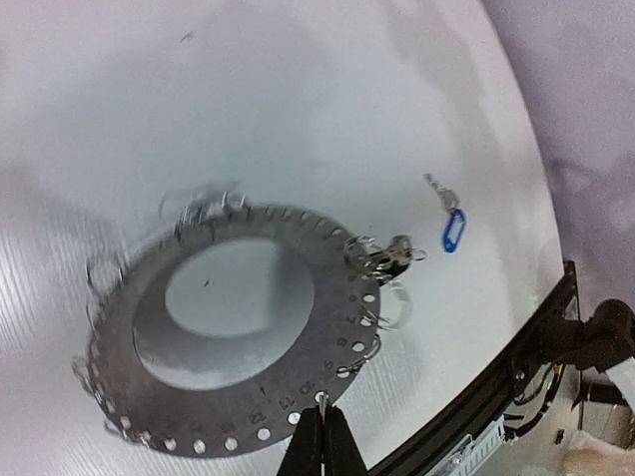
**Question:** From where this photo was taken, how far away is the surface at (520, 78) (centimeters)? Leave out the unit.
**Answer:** 50.4

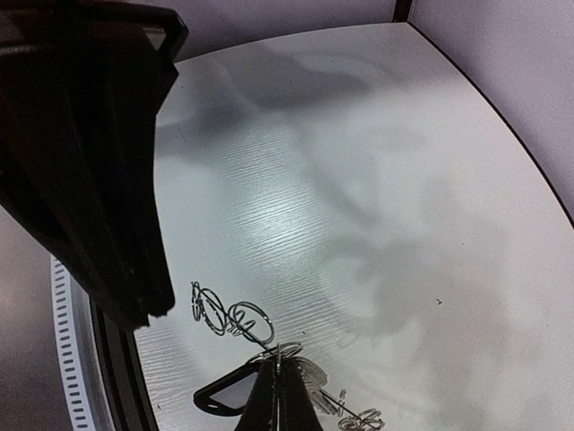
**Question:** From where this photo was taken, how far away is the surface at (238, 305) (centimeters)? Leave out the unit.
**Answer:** 34.6

